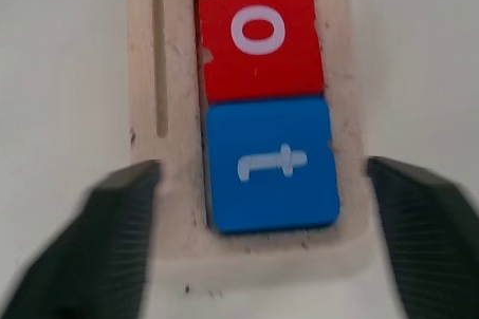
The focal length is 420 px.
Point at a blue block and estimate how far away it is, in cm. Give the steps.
Pixel: (273, 174)
Endpoints: (267, 102), (277, 229)
Size in pixels = √((277 − 267)² + (229 − 102)²) = 127 px
Actual size ≈ 3.1 cm
Depth = focal length × actual size ÷ size in pixels = 420 × 3.1 ÷ 127 = 10.3 cm
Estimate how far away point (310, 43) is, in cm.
10.6
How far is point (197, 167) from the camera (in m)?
0.108
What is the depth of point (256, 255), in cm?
10.4
